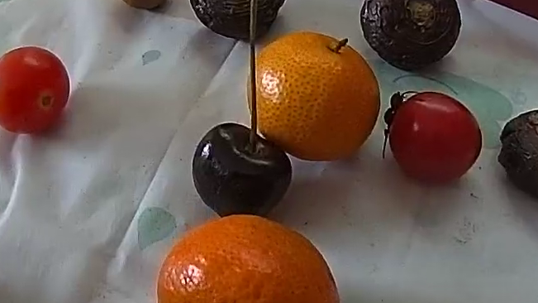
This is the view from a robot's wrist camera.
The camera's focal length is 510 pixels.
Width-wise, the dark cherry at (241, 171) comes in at 27 mm.
